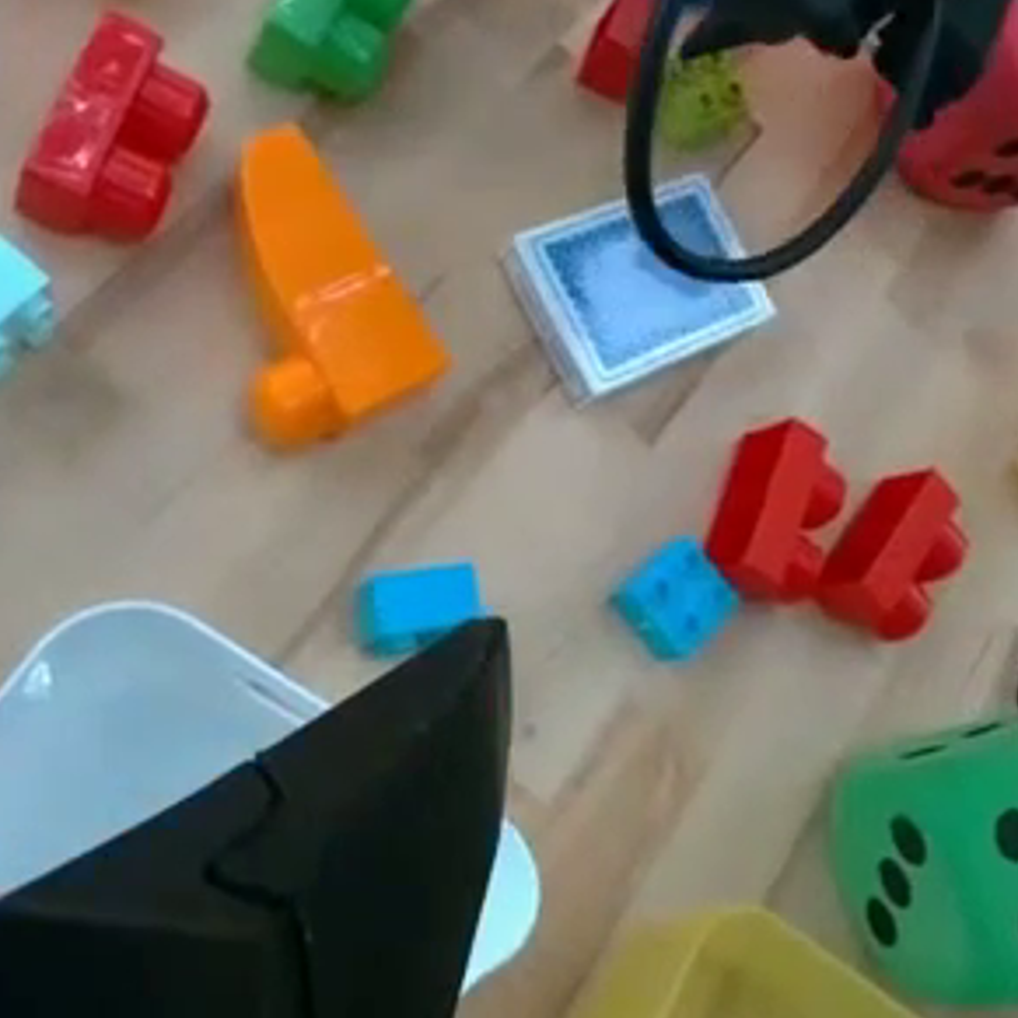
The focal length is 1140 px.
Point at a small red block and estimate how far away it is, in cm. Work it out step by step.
Position in the image: (900, 550)
Edge pixels: (854, 625), (945, 480)
Size in pixels = √((945 − 854)² + (625 − 480)²) = 171 px
True size ≈ 6.8 cm
Depth = focal length × true size / size in pixels = 1140 × 6.8 / 171 = 45.3 cm
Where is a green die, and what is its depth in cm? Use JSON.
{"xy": [946, 872], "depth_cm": 36.3}
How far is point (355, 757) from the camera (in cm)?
7.5
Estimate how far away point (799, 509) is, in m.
0.42
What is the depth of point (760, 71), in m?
0.50
